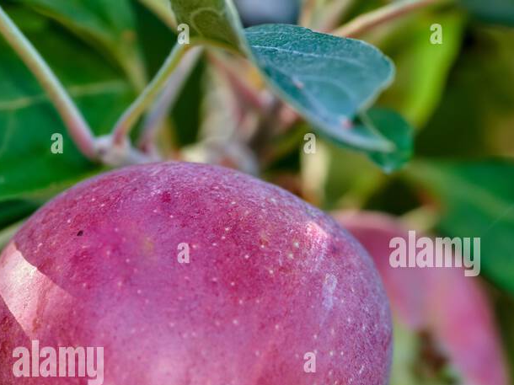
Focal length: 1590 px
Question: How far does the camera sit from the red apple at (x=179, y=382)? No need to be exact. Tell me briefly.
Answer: About 23 centimeters from the camera.

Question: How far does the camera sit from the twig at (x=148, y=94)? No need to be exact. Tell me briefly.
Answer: About 26 centimeters from the camera.

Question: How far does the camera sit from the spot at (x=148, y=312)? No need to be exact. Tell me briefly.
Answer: About 23 centimeters from the camera.

